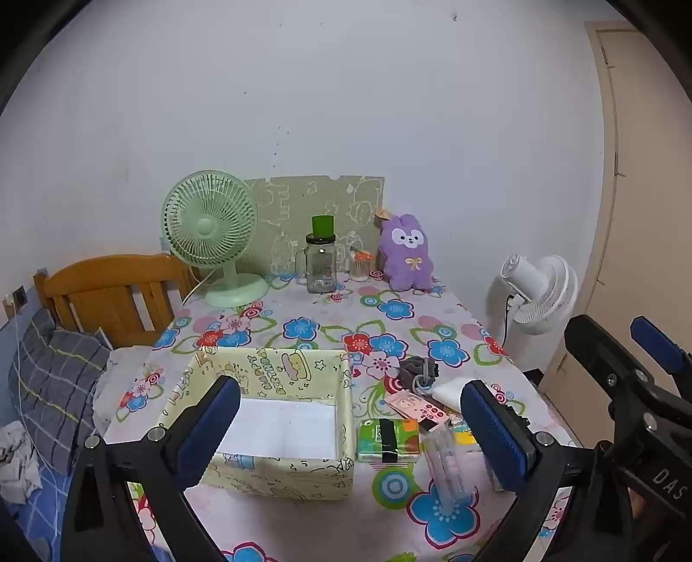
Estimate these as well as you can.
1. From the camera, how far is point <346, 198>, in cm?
70.3 cm
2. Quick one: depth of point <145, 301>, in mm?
711 mm
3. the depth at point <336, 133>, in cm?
61.1 cm
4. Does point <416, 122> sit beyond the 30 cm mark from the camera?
yes
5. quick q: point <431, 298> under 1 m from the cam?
yes
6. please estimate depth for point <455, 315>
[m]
0.582 m
